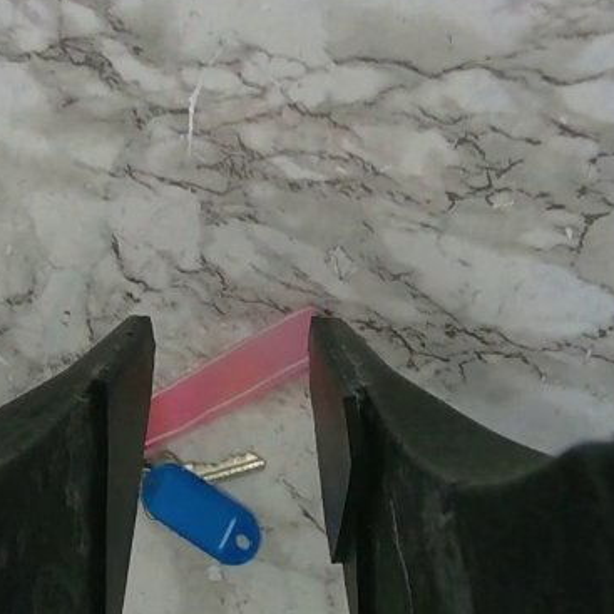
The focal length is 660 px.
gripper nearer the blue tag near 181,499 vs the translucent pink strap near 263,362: the translucent pink strap
